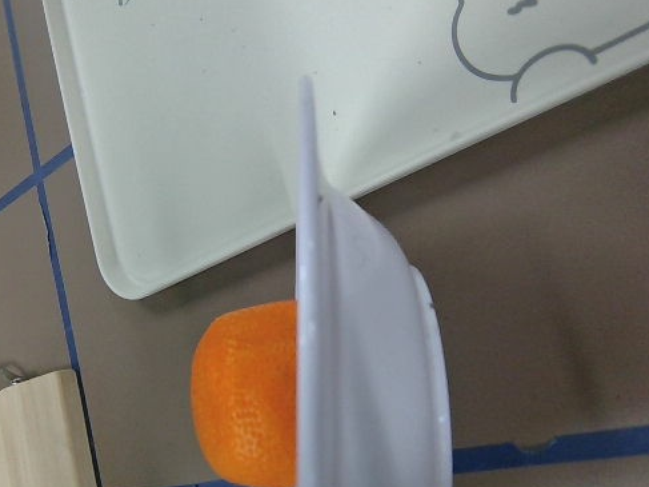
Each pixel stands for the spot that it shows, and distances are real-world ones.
From the spot at pixel (525, 343) to the spot at pixel (92, 279) it is two hundred eighty-eight millimetres.
The spot at pixel (489, 451) has a depth from the camera of two hundred forty-eight millimetres.
The range from the camera to the spot at pixel (621, 167) is two hundred twenty-six millimetres.
The distance from the camera to the spot at pixel (525, 343) is two hundred forty-three millimetres.
From where the picture was taken, the spot at pixel (92, 279) is about four hundred ten millimetres away.
